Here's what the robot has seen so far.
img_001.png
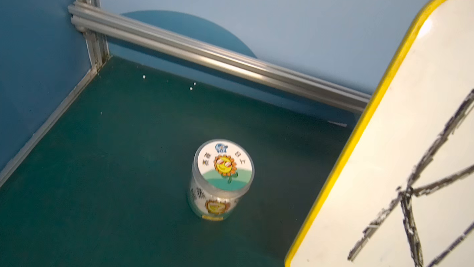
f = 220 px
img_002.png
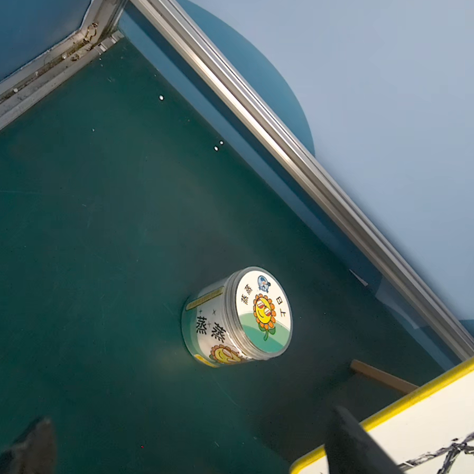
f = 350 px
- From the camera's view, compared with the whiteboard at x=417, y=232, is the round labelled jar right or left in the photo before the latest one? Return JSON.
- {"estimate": "left"}
